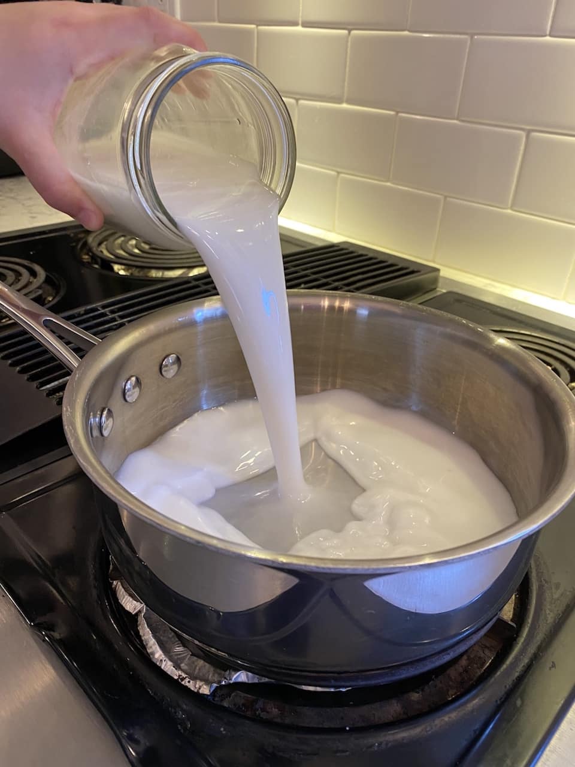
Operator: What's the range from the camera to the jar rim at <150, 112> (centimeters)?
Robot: 42.6 cm.
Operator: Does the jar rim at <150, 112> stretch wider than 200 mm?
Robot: No.
